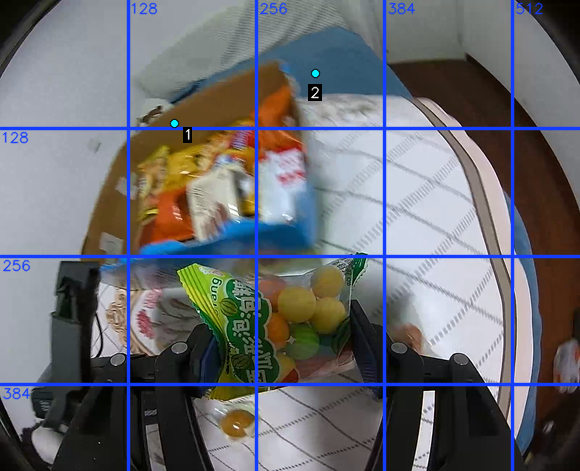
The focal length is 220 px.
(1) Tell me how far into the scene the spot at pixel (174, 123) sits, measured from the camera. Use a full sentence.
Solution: From the lens, the spot at pixel (174, 123) is about 28.9 cm away.
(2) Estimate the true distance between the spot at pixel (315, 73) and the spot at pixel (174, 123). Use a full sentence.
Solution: The estimated distance from the spot at pixel (174, 123) to the spot at pixel (315, 73) is 82.2 cm.
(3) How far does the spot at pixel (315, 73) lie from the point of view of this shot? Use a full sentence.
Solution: Relative to the camera, the spot at pixel (315, 73) sits at a depth of 79.2 cm.
